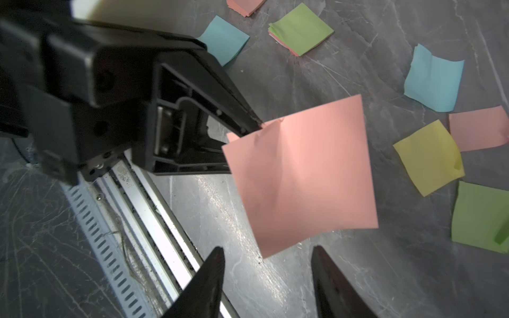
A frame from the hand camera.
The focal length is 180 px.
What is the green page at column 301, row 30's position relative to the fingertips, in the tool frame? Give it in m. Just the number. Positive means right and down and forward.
+0.062, -0.129, +0.283

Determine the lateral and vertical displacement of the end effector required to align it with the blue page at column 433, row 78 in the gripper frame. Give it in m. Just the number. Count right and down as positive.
+0.248, -0.066

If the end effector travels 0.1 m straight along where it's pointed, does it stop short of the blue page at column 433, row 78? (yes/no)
Yes

